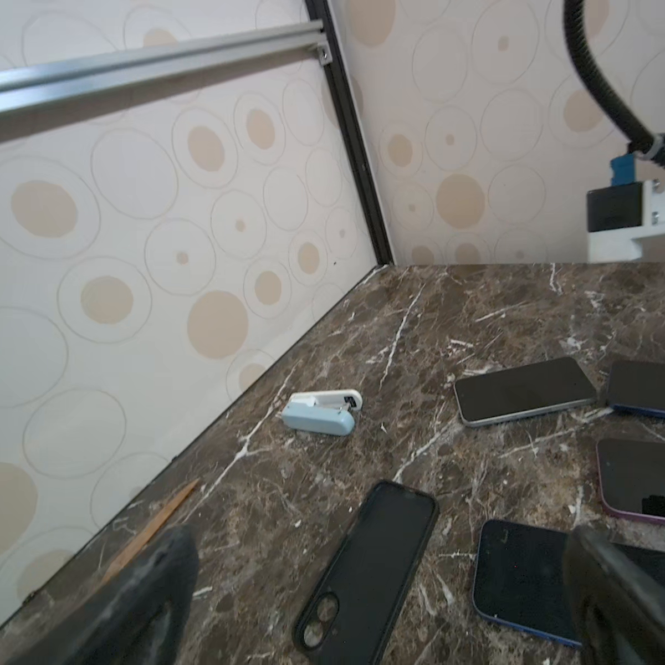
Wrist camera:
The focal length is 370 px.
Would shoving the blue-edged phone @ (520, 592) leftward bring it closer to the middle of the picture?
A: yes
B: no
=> A: yes
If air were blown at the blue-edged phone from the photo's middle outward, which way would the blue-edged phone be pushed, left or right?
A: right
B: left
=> A: right
